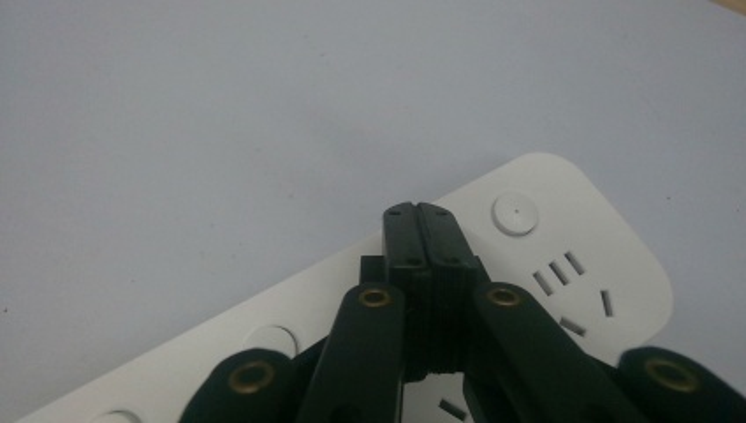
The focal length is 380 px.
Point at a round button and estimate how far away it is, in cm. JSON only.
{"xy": [512, 212], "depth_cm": 12.3}
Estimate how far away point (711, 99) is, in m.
0.19
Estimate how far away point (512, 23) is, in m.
0.20
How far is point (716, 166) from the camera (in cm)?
17.5
